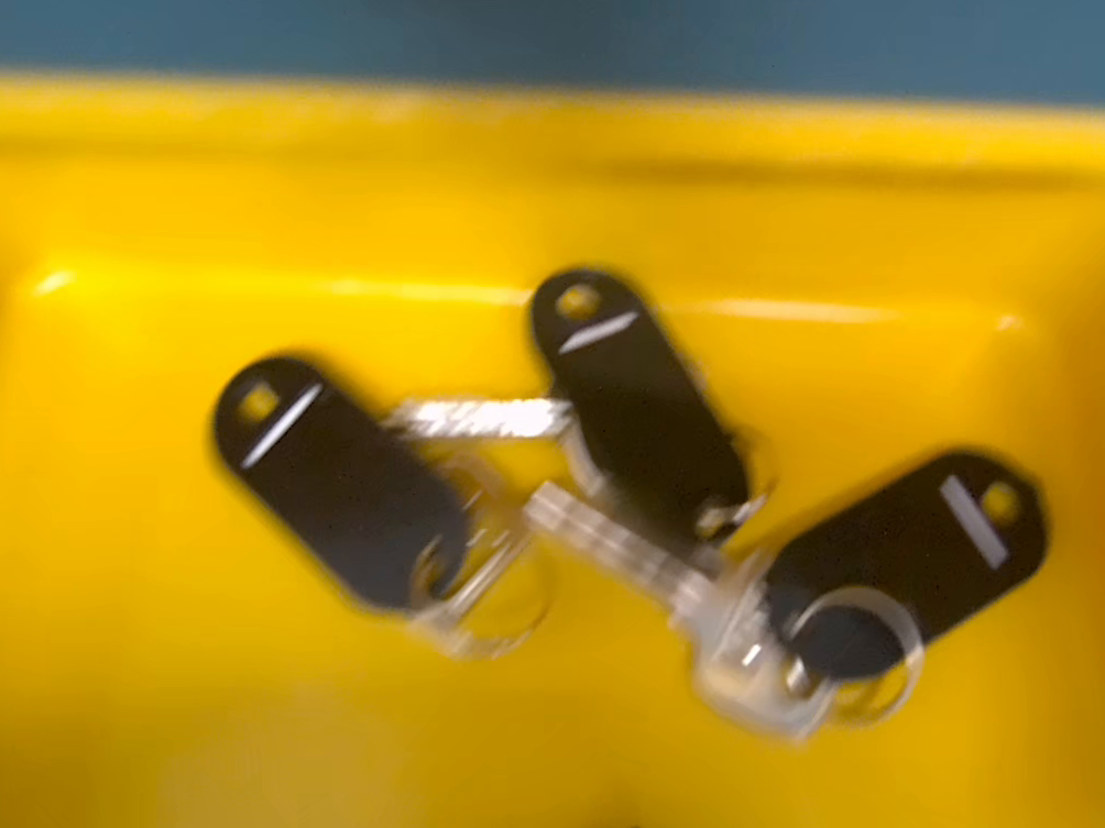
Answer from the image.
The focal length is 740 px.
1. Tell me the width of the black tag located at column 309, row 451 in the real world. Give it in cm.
2.0 centimetres
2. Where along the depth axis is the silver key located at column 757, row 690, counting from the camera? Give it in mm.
109 millimetres
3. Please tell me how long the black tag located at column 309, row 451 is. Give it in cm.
4.9 centimetres
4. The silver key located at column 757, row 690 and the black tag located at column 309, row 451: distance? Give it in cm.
7.7 centimetres
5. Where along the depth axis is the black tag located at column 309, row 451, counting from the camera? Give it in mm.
118 millimetres
